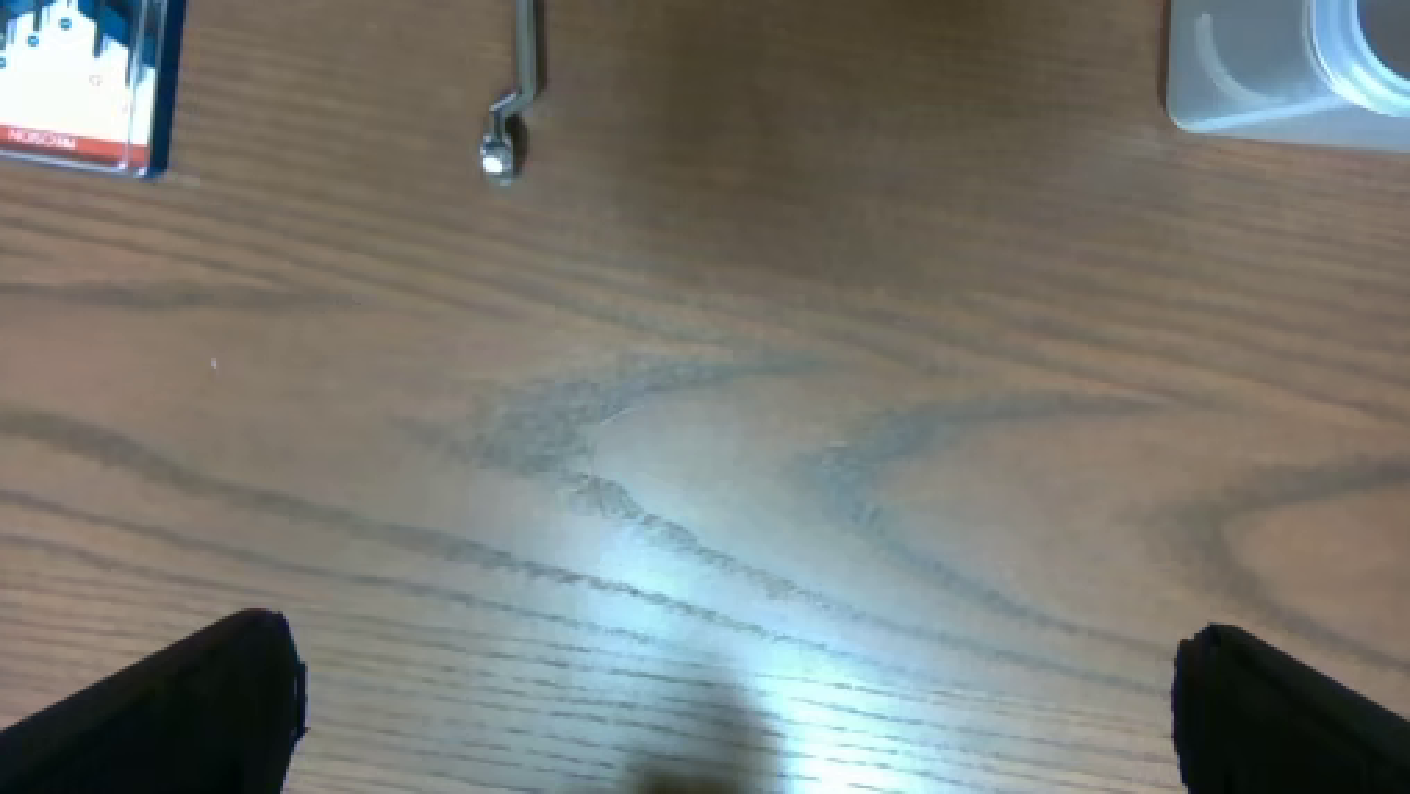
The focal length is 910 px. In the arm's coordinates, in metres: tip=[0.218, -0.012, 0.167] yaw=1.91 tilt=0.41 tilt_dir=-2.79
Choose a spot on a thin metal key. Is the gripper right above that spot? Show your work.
Thin metal key: pixel (500, 145)
Where the gripper would land: (740, 434)
Error right in the picture: about -0.071 m
Error up in the picture: about 0.084 m
Picture right, in the arm's axes = (cos(yaw), sin(yaw)) = (cos(1.91), sin(1.91)) = (-0.333, 0.943)
Picture up, in the arm's axes = (-sin(yaw), cos(yaw)) = (-0.943, -0.333)
Move = error right * picture right + error up * picture up = -0.071 * (-0.333, 0.943) + 0.084 * (-0.943, -0.333) = (-0.056, -0.095) m
New position = tip + move = (0.218, -0.012) + (-0.056, -0.095) = (0.162, -0.107) m
Distance to move = sqrt((-0.056)^2 + (-0.095)^2) = 0.110 m
Lined up (within 0.02 m)? 0.110 >= 0.02, so no
